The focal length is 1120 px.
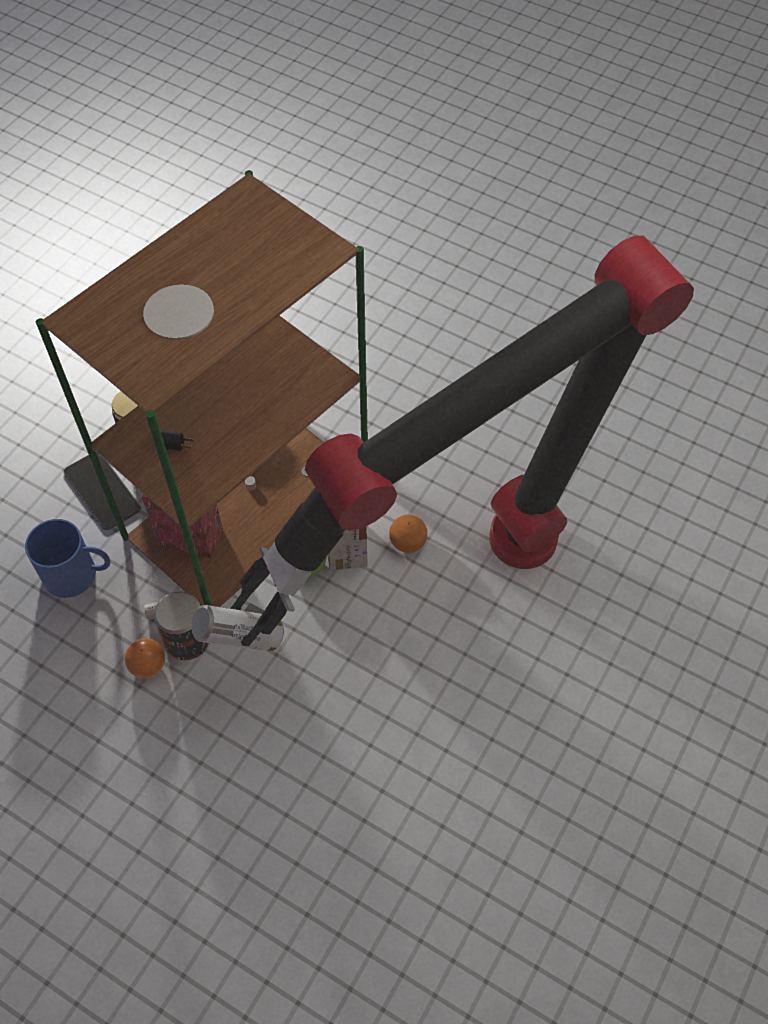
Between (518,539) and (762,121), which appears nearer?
(518,539)

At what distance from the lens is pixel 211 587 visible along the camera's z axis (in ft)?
6.227

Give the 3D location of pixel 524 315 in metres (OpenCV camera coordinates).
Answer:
(0.278, -0.389, 2.217)

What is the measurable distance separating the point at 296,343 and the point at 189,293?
1.130 feet

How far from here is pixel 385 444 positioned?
148.4 centimetres

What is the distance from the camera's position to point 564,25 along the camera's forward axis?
8.807ft

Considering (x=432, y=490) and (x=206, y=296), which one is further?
(x=432, y=490)

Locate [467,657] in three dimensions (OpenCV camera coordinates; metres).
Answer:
(0.137, 0.239, 1.839)

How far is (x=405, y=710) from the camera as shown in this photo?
179.2 centimetres

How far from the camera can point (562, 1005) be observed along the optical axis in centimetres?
156.7

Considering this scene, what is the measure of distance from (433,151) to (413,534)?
3.297ft

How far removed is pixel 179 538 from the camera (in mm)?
1894

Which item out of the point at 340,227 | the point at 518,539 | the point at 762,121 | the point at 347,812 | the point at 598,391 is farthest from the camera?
the point at 762,121

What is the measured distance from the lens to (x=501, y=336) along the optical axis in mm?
2189

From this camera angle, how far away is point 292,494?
199.4cm

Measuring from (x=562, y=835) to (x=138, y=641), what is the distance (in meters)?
0.727

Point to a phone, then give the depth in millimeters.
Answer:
[94,494], 1992 millimeters

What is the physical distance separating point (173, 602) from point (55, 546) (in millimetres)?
282
